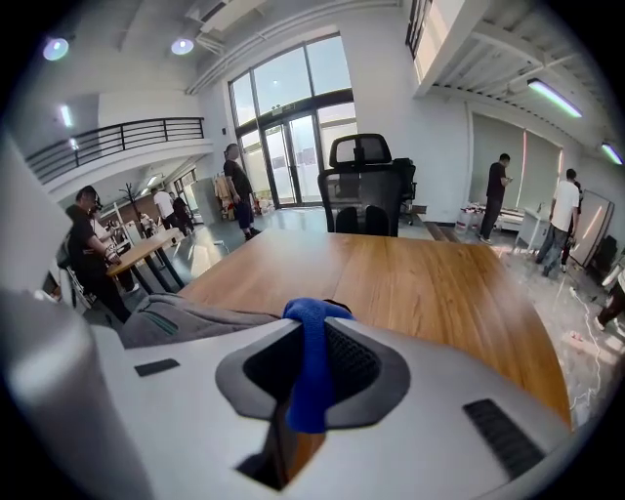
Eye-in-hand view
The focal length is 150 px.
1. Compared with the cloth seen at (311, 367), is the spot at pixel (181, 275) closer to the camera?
No
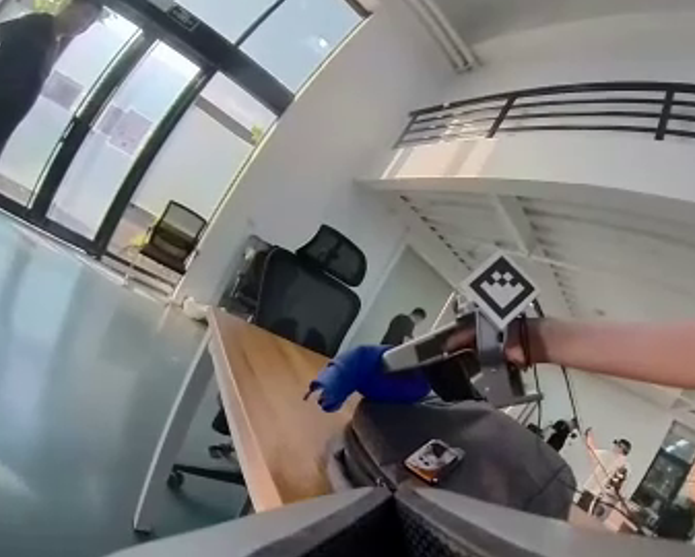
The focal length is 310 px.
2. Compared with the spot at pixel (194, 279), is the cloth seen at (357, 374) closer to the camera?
Yes
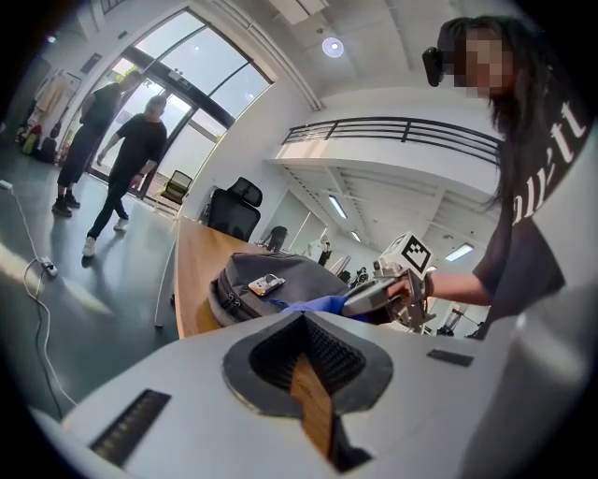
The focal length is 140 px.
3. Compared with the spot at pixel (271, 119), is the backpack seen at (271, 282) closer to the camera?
Yes
